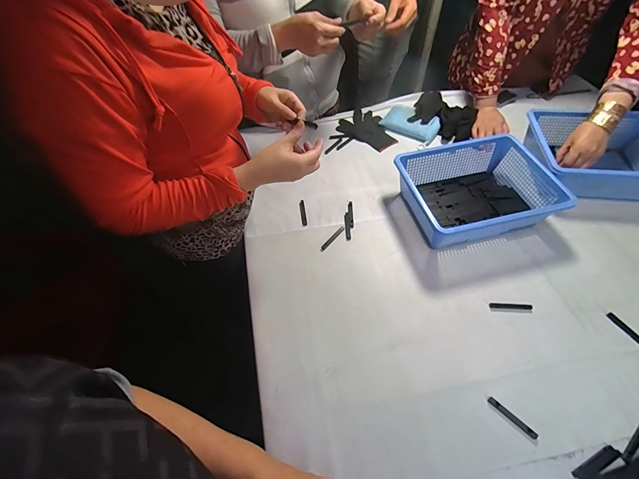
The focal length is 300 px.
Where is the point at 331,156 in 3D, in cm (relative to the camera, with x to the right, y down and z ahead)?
(3.5, -24.4, 87.4)

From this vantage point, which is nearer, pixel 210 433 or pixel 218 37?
pixel 210 433

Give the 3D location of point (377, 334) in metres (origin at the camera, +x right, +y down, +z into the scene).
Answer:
(0.108, 0.177, 0.555)

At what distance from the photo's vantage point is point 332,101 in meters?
0.967

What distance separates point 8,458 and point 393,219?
2.234 ft

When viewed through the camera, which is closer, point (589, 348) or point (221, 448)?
point (221, 448)

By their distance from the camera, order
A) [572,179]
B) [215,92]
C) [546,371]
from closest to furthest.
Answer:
[215,92] → [546,371] → [572,179]

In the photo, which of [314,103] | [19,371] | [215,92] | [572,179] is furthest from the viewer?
[314,103]

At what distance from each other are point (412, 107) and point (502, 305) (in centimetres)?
67.7

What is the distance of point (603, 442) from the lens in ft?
1.480

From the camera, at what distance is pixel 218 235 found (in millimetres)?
612

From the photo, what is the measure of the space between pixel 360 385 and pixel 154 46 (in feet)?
1.874

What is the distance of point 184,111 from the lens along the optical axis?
405 mm

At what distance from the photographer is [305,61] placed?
808mm

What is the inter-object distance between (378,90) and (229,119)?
106.9cm

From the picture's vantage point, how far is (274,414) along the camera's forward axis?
0.486 meters

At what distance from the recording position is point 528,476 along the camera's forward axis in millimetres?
429

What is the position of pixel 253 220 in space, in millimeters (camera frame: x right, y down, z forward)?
(-159, -46, 721)

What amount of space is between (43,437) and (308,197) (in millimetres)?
656

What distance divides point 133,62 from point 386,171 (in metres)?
0.628

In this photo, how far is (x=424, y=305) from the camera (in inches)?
23.11

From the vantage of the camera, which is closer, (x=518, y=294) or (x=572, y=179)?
(x=518, y=294)

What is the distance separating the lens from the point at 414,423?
0.474 m
